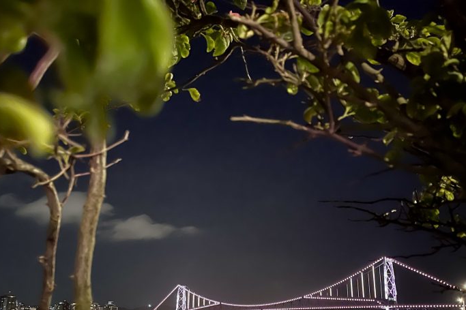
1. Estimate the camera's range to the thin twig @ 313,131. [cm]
212
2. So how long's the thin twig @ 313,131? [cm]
54
